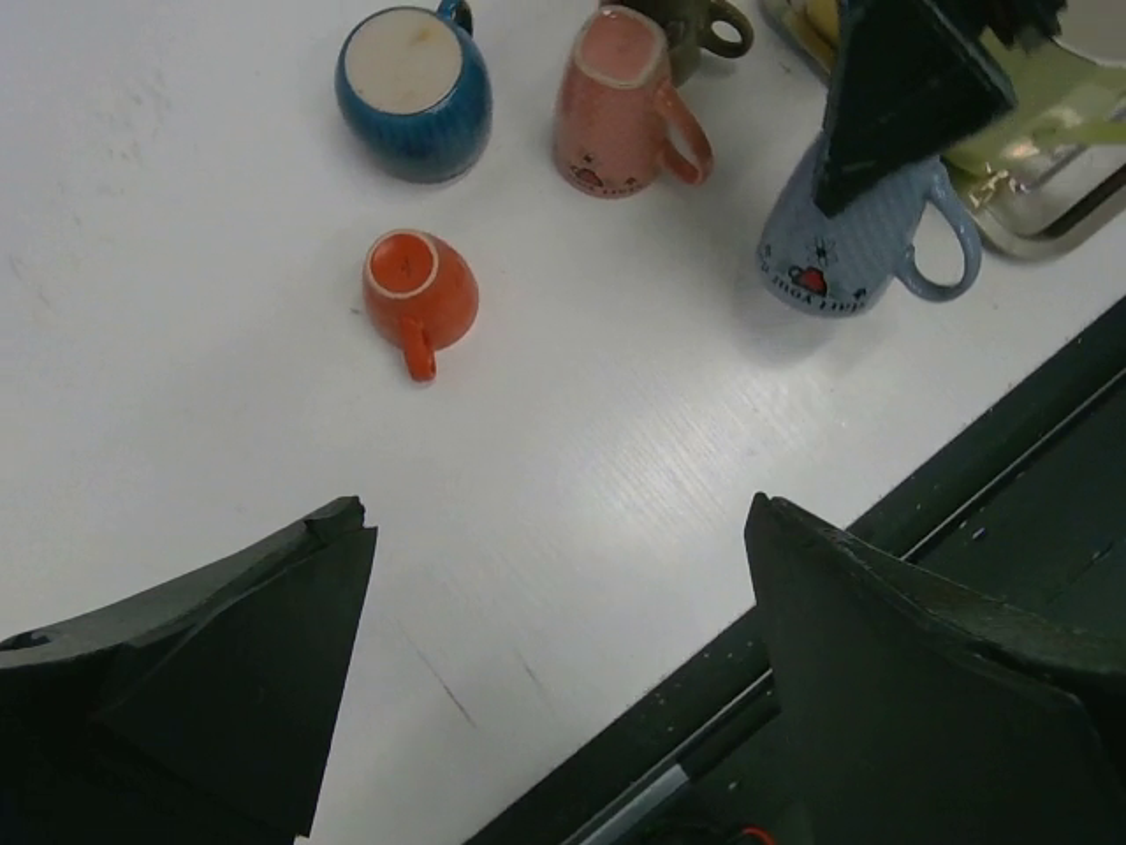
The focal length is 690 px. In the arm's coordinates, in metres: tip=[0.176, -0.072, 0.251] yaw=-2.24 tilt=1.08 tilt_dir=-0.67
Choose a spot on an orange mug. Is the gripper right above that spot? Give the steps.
Orange mug: pixel (419, 286)
Going straight down, the gripper lands at: (567, 549)
Gap right in the picture: about -0.075 m
Gap up in the picture: about 0.130 m
Picture right, in the arm's axes = (cos(yaw), sin(yaw)) = (cos(-2.24), sin(-2.24)) = (-0.620, -0.784)
Picture up, in the arm's axes = (-sin(yaw), cos(yaw)) = (0.784, -0.620)
Move = gap right * picture right + gap up * picture up = -0.075 * (-0.620, -0.784) + 0.130 * (0.784, -0.620) = (0.148, -0.022) m
New position = tip + move = (0.176, -0.072) + (0.148, -0.022) = (0.324, -0.094) m
Length of the move = sqrt(0.148^2 + (-0.022)^2) = 0.150 m
Lined up (within 0.02 m)? 0.150 >= 0.02, so no
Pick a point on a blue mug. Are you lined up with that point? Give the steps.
Blue mug: pixel (412, 78)
Going straight down, the gripper lands at: (567, 549)
Gap right in the picture: about -0.080 m
Gap up in the picture: about 0.240 m
Picture right, in the arm's axes = (cos(yaw), sin(yaw)) = (cos(-2.24), sin(-2.24)) = (-0.620, -0.784)
Picture up, in the arm's axes = (-sin(yaw), cos(yaw)) = (0.784, -0.620)
Move = gap right * picture right + gap up * picture up = -0.080 * (-0.620, -0.784) + 0.240 * (0.784, -0.620) = (0.238, -0.086) m
New position = tip + move = (0.176, -0.072) + (0.238, -0.086) = (0.414, -0.158) m
Length of the move = sqrt(0.238^2 + (-0.086)^2) = 0.253 m
Lined up (within 0.02 m)? 0.253 >= 0.02, so no
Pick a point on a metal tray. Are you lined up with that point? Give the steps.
Metal tray: pixel (1038, 215)
Going straight down, the gripper lands at: (567, 549)
Gap right in the picture: about 0.280 m
Gap up in the picture: about 0.192 m
Picture right, in the arm's axes = (cos(yaw), sin(yaw)) = (cos(-2.24), sin(-2.24)) = (-0.620, -0.784)
Picture up, in the arm's axes = (-sin(yaw), cos(yaw)) = (0.784, -0.620)
Move = gap right * picture right + gap up * picture up = 0.280 * (-0.620, -0.784) + 0.192 * (0.784, -0.620) = (-0.023, -0.339) m
New position = tip + move = (0.176, -0.072) + (-0.023, -0.339) = (0.153, -0.411) m
Length of the move = sqrt((-0.023)^2 + (-0.339)^2) = 0.340 m
Lined up (within 0.02 m)? 0.340 >= 0.02, so no
